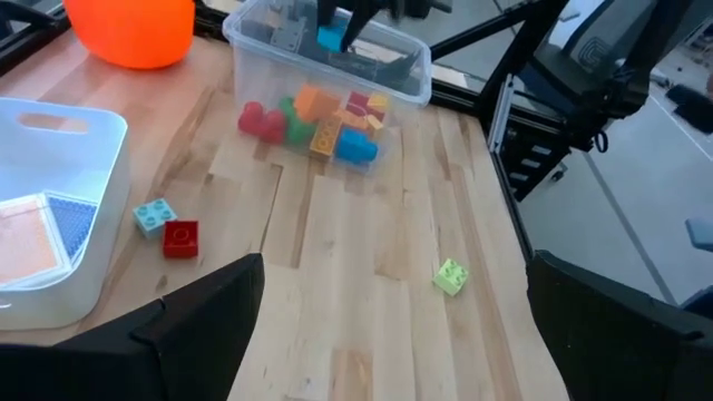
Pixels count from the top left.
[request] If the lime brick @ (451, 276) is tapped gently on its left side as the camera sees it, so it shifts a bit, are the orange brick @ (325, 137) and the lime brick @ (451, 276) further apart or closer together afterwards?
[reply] Further apart
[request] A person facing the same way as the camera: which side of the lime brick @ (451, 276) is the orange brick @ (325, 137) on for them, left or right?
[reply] Left
